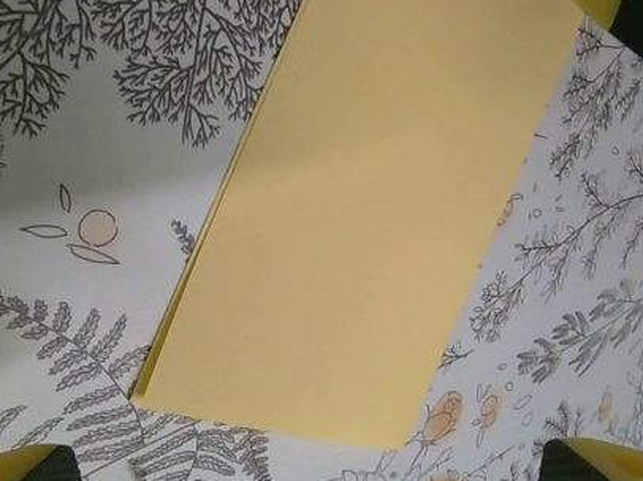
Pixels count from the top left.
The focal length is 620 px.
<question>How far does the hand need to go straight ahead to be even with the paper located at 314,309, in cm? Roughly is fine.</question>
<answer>approx. 6 cm</answer>
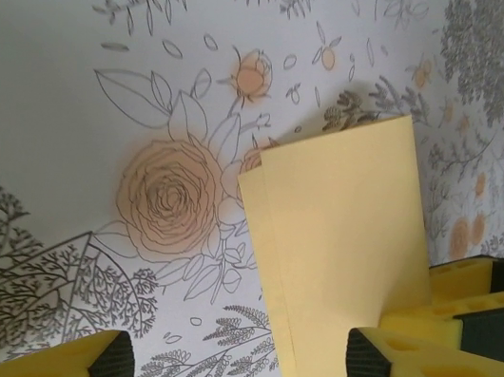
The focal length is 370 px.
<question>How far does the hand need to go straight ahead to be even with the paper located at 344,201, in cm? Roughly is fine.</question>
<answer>approx. 8 cm</answer>
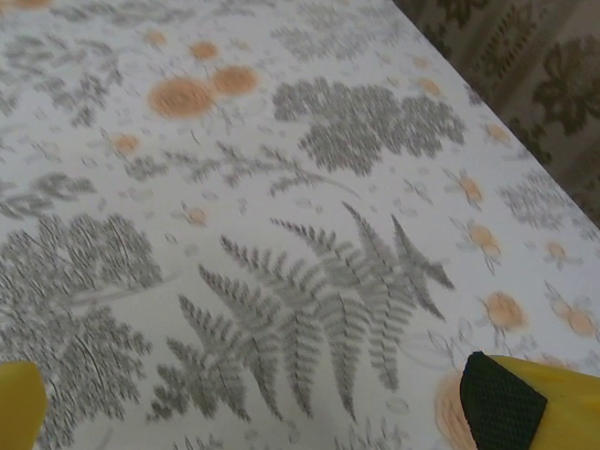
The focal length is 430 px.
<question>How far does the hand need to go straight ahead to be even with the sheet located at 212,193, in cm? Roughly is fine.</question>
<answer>approx. 15 cm</answer>
